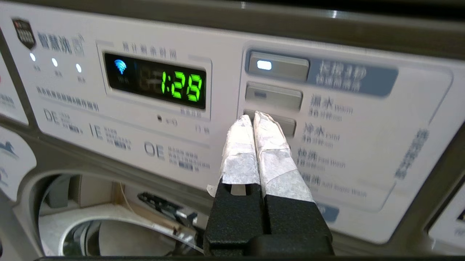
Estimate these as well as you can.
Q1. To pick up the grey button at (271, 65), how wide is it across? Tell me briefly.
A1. Probably around 1.1 cm.

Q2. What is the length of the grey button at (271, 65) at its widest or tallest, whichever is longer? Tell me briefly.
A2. around 3.1 cm

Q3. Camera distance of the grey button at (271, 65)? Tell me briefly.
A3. Approximately 12.2 cm.

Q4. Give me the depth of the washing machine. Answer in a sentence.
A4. The depth is 15.3 cm.

